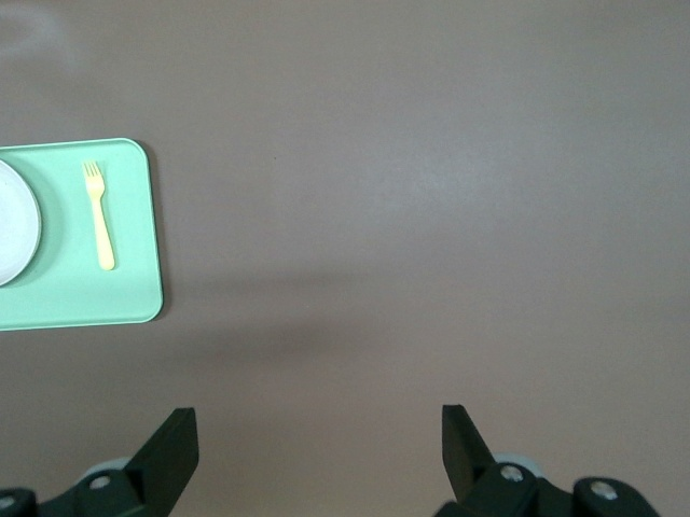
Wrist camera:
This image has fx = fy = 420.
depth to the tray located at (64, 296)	61.3 centimetres.
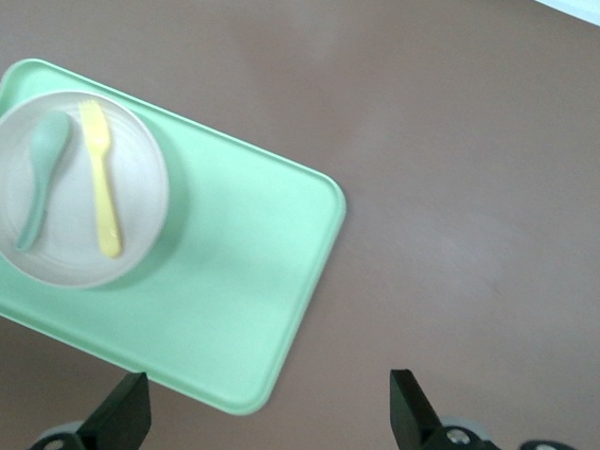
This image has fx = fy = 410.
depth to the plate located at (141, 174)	41.4 centimetres.
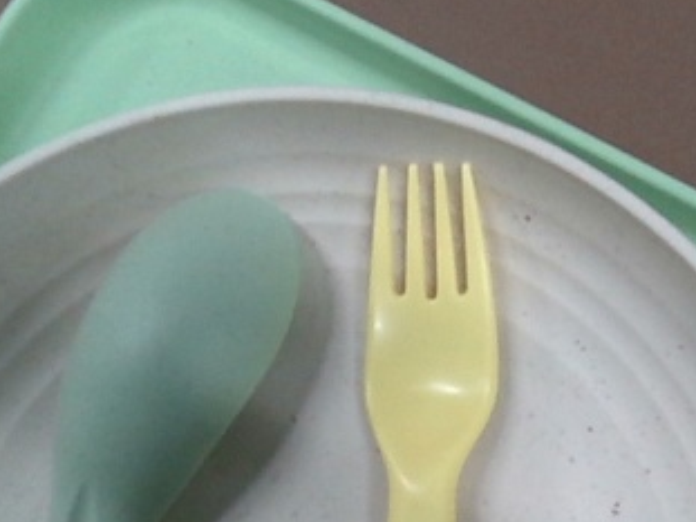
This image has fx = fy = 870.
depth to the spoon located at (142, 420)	14.5 centimetres.
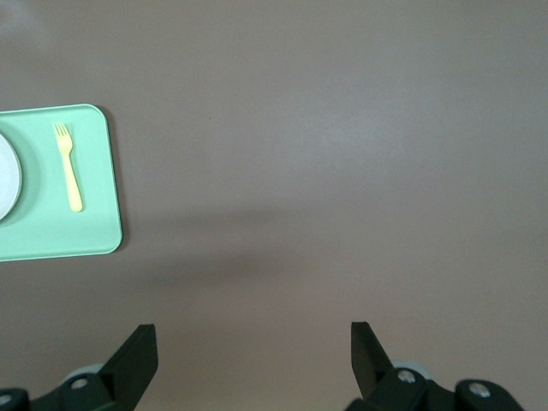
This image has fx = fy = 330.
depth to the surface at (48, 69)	56.9 centimetres.
